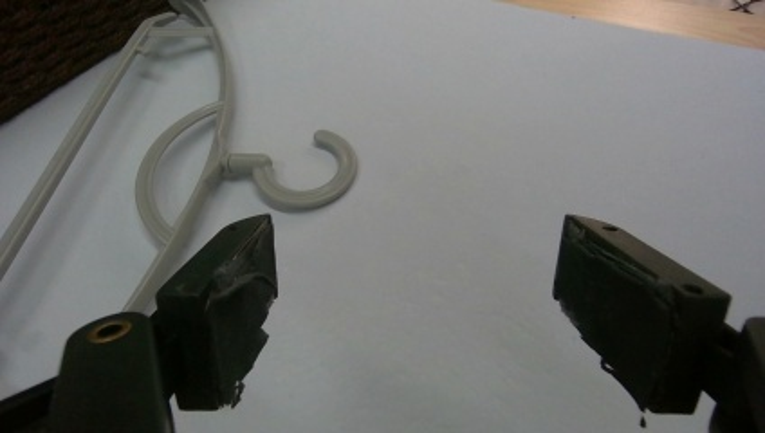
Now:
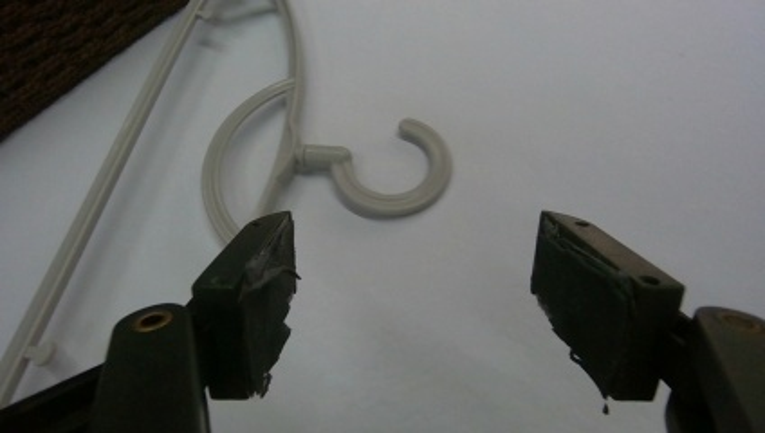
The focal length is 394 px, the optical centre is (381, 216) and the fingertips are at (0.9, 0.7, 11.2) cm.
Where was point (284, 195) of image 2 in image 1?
[212, 197]
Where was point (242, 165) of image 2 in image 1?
[175, 175]
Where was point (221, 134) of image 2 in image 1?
[154, 150]
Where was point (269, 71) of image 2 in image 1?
[202, 96]
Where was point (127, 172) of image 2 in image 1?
[65, 186]
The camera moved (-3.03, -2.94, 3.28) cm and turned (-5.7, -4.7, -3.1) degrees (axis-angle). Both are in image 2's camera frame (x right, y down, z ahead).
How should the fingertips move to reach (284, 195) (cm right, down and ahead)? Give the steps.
Same point in image 1: (212, 197)
Lens distortion: small
Without the rotation = (212, 197) rotated by (5.7, 4.7, 3.1) degrees = (250, 150)
Shift in y = 150 - 195 = -45 px
Pixels from centre = 150 - 216 = -66 px
Depth = (focal length * move down - pixels from centre * move ahead) / shift = (394 * (-2.94) - (-66) * 3.28) / (-45) = (-1158.36 - (-216.48)) / (-45) = -941.88 / (-45) = 20.9 cm
Right of the camera = (x - centre x) * depth / focal length = (284 - 381) * 20.9 / 394 = -5.1 cm
Down from the camera = (y - centre y) * depth / focal length = (195 - 216) * 20.9 / 394 = -1.1 cm
Offset = (right, down, depth) - fingertips = (-5.1, -1.1, 20.9) - (0.9, 0.7, 11.2) = (-6.0, -1.8, 9.7) cm
Would the fingertips close on that exact spot? no
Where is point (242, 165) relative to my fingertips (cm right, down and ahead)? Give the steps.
Same point in image 1: (175, 175)
Lens distortion: small
Without the rotation = (175, 175) rotated by (5.7, 4.7, 3.1) degrees = (215, 127)
Shift in y = 127 - 165 = -38 px
Pixels from centre = 127 - 216 = -89 px
Depth = (focal length * move down - pixels from centre * move ahead) / shift = (394 * (-2.94) - (-89) * 3.28) / (-38) = (-1158.36 - (-291.92)) / (-38) = -866.44 / (-38) = 22.8 cm
Right of the camera = (x - centre x) * depth / focal length = (242 - 381) * 22.8 / 394 = -8.0 cm
Down from the camera = (y - centre y) * depth / focal length = (165 - 216) * 22.8 / 394 = -3.0 cm
Offset = (right, down, depth) - fingertips = (-8.0, -3.0, 22.8) - (0.9, 0.7, 11.2) = (-8.9, -3.7, 11.6) cm
Would the fingertips close on that exact spot? no
